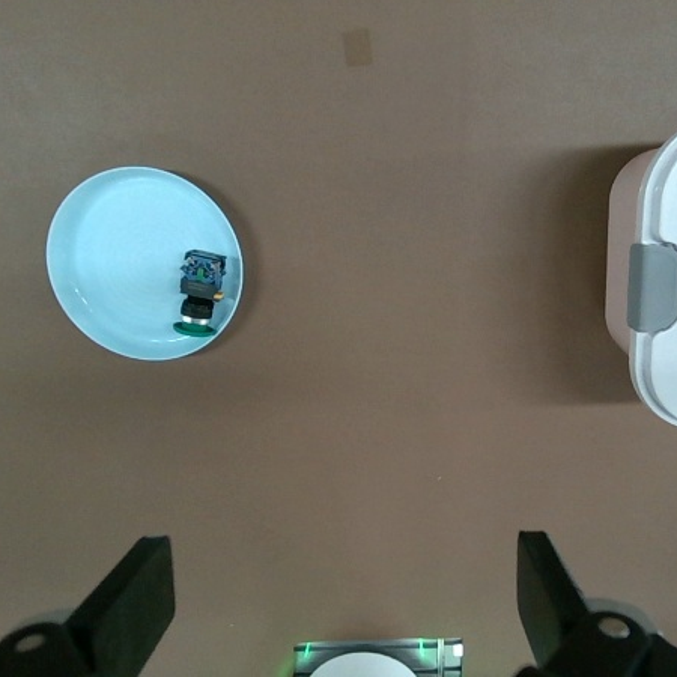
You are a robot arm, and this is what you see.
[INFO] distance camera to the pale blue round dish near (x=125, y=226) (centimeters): 55.3
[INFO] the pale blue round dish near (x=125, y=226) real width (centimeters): 18.3
